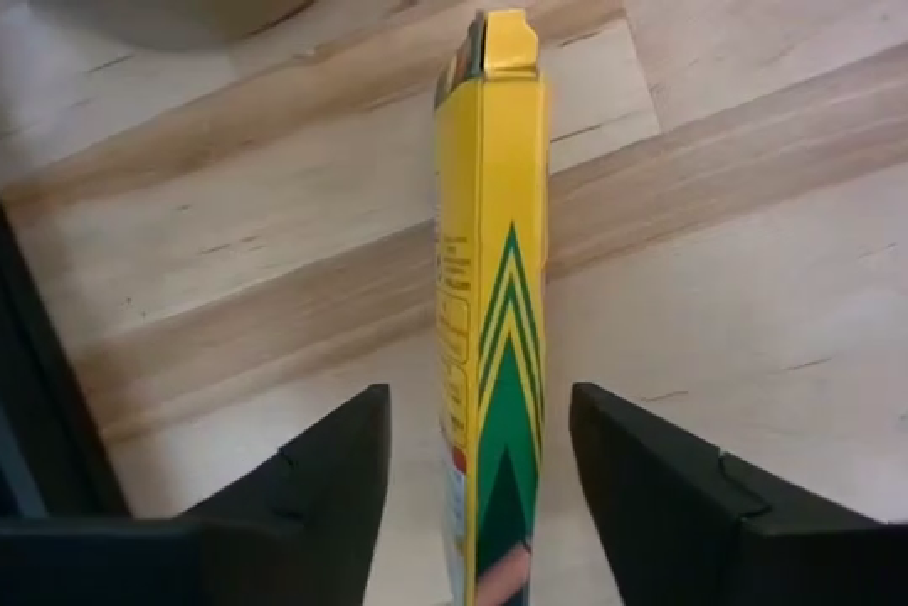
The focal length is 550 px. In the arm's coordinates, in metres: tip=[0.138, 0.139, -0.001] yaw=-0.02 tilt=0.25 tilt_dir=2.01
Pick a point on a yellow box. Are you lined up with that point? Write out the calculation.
Yellow box: at (491, 303)
Where the gripper would land: (485, 403)
Gap right in the image ≈ 0.002 m
Gap up in the image ≈ 0.022 m
Image right, in the arm's axes = (cos(yaw), sin(yaw)) = (cos(-0.02), sin(-0.02)) = (1.000, -0.020)
Image up, in the arm's axes = (-sin(yaw), cos(yaw)) = (0.020, 1.000)
Move = gap right × image right + gap up × image up = 0.002 × (1.000, -0.020) + 0.022 × (0.020, 1.000) = (0.002, 0.022) m
New position = tip + move = (0.138, 0.139) + (0.002, 0.022) = (0.140, 0.161) m
Length of the move = √(0.002² + 0.022²) = 0.022 m
Lined up (within 0.02 m)? 0.022 ≥ 0.02, so no
